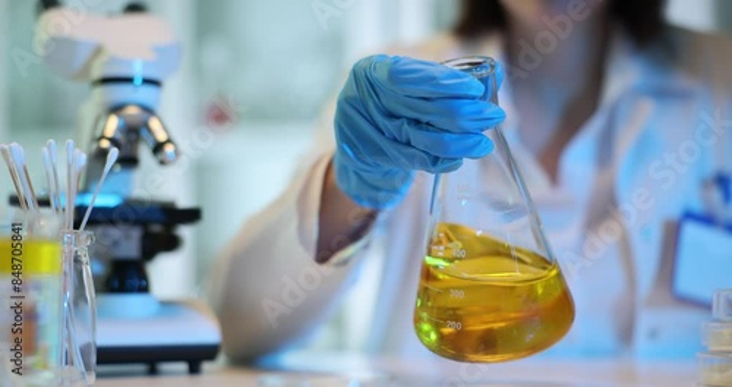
[request] How far should the jaws open to grab the blue nitrile glove?
1) 17.4 inches 2) 3.3 inches 3) 5.8 inches 4) 10.0 inches
[reply] 2
[request] If you measured straight from the blue nitrile glove @ (406, 126) to the erlenmeyer flask @ (488, 260) with a ruler, what would you get?
1) 4.2 inches 2) 8.0 inches 3) 15.2 inches
[reply] 1
[request] What's the depth to the erlenmeyer flask @ (488, 260)?
1) 17.3 inches 2) 70.0 inches 3) 140.7 inches 4) 34.8 inches
[reply] 4
